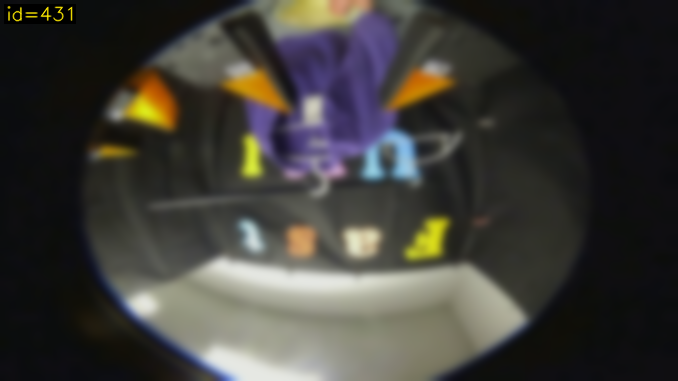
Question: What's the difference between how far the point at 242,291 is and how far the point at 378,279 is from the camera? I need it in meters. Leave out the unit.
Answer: 0.302

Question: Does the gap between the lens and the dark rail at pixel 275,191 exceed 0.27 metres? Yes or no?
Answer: yes

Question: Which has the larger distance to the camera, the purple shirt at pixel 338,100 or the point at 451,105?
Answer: point at 451,105

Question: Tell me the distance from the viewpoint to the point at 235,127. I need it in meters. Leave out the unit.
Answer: 0.873

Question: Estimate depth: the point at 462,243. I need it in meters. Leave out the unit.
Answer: 0.883

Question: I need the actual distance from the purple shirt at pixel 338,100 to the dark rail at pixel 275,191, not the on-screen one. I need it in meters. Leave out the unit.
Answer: 0.269

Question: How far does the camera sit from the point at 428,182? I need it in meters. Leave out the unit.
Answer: 0.879

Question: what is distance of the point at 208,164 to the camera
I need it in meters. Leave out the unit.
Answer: 0.857

